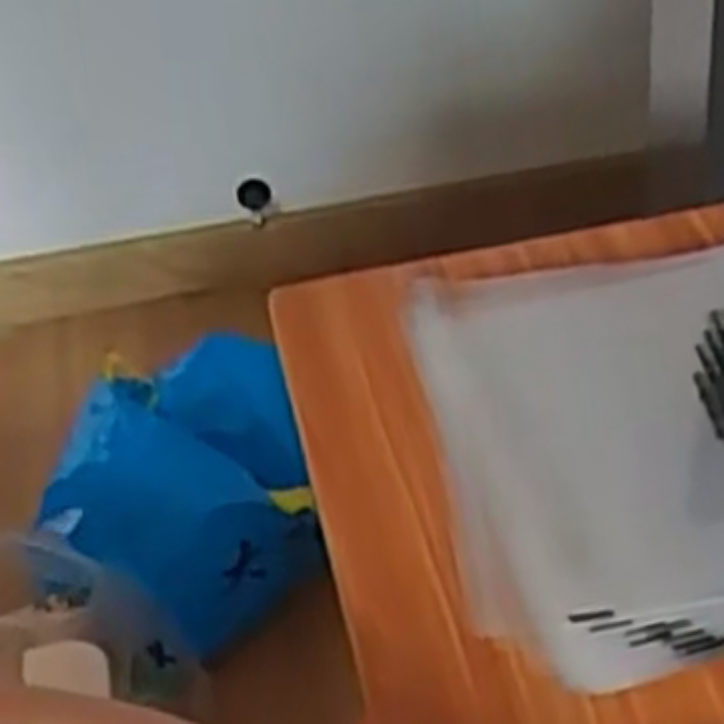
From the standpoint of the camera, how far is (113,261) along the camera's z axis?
6.184 ft

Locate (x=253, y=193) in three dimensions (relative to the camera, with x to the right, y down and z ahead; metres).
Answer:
(-0.138, -0.221, 1.901)

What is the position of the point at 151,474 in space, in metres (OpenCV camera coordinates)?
(-0.198, 0.108, 1.394)

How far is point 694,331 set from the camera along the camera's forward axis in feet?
1.882

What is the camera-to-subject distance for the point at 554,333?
586 mm

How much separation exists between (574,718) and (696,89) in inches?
21.61

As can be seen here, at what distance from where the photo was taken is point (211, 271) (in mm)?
1876

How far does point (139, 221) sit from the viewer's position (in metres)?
2.041

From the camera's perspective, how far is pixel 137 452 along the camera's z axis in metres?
1.424

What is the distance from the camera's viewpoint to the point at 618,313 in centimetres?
59.0

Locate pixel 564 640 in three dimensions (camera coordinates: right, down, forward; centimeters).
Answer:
(6.7, 9.2, 46.5)

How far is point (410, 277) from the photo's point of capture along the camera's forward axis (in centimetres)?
62.3

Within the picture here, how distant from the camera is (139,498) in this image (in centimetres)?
137.4
